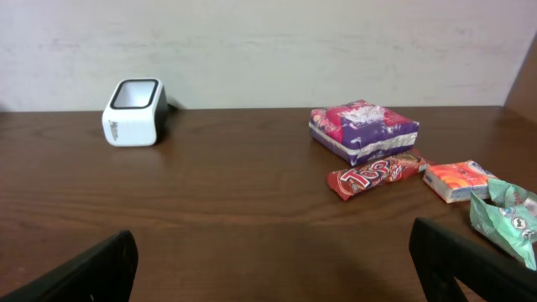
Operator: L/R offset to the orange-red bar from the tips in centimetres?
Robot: 14.7 centimetres right
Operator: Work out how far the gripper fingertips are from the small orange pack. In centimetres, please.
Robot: Approx. 34.7 centimetres
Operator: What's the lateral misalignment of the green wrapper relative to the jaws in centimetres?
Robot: 23.9 centimetres right
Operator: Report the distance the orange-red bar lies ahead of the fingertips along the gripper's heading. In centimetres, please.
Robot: Approx. 25.0 centimetres
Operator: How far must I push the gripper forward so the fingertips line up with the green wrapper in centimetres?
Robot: Approx. 14.8 centimetres
